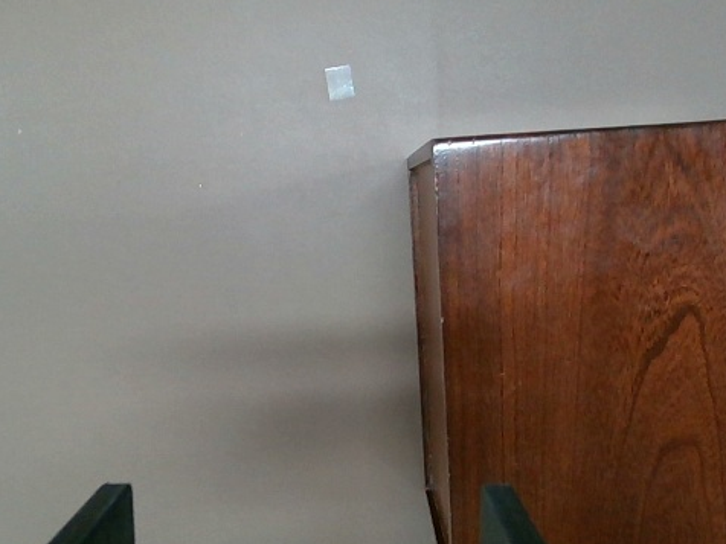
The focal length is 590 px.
Input: Point to the box. If something is missing from the image, reply "skip".
Output: 630,360
Input: I want to know how far the point at 116,261 is from the camera.
Output: Depth: 22.7 in.
Input: Seen from the camera, which is farther off, the point at 534,392 or the point at 12,299?
Output: I think the point at 12,299.
